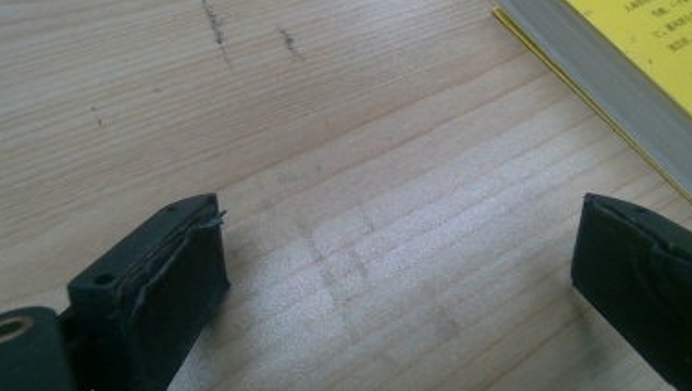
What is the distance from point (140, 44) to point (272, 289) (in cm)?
9.5

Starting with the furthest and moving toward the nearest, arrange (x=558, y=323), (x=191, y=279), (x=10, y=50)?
(x=10, y=50) > (x=558, y=323) > (x=191, y=279)

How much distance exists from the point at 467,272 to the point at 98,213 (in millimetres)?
99

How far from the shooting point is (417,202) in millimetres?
109

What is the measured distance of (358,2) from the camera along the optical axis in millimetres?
141

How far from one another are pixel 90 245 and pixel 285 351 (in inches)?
2.29

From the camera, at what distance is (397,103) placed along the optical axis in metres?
0.123

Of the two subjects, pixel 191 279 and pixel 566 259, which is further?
pixel 566 259

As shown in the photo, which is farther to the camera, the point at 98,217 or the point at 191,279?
the point at 98,217

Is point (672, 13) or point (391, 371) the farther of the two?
point (672, 13)

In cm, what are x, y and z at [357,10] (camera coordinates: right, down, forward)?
(0.4, -6.6, 14.0)

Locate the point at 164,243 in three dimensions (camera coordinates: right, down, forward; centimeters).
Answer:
(-3.1, 0.8, 6.8)

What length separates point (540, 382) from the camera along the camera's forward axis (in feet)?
0.299

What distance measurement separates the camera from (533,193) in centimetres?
11.1

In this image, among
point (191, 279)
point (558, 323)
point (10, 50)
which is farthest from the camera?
point (10, 50)

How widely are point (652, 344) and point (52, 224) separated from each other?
139mm

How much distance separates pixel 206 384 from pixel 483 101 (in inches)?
4.31

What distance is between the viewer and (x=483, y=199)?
0.362ft

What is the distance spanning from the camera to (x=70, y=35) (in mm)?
134

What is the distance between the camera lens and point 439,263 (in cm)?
10.3

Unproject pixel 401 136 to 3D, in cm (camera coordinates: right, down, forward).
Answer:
(1.7, -1.8, 11.8)

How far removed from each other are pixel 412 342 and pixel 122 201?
85 mm

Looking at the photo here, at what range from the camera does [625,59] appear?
10.6cm
